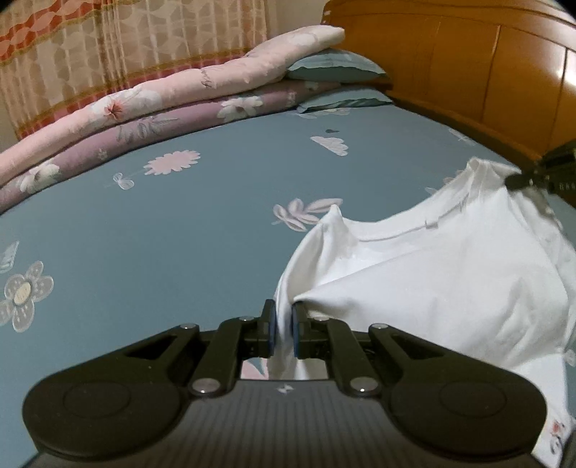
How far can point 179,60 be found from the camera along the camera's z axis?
166.6 cm

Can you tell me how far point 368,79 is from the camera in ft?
3.042

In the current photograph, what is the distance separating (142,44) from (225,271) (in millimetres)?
2194

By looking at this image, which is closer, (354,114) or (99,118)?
(99,118)

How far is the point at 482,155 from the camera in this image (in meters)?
0.607

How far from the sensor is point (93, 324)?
0.274 metres

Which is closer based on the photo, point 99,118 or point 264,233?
point 264,233

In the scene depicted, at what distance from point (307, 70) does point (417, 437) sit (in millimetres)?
1009

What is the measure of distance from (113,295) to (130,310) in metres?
0.045

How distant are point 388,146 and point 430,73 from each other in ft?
1.651

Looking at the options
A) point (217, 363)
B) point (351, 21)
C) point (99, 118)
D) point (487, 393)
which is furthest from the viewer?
point (351, 21)

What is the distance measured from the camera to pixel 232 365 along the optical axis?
0.222 ft

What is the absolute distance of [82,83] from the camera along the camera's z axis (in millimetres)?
1377

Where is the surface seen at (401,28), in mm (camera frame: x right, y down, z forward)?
(491, -904, 779)

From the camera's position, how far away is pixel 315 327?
11.0 centimetres

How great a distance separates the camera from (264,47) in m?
0.845

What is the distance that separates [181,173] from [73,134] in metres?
0.515

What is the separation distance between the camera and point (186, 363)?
7.3cm

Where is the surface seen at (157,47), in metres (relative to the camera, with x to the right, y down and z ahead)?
(-1.009, -1.544, 1.514)

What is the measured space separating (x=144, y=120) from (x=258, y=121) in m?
0.381

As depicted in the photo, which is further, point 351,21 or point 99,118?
point 351,21

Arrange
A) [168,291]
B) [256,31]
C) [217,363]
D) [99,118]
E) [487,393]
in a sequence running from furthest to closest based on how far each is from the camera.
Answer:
[256,31], [99,118], [168,291], [217,363], [487,393]

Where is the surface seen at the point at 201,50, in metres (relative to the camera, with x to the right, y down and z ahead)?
(-0.692, -1.582, 1.714)
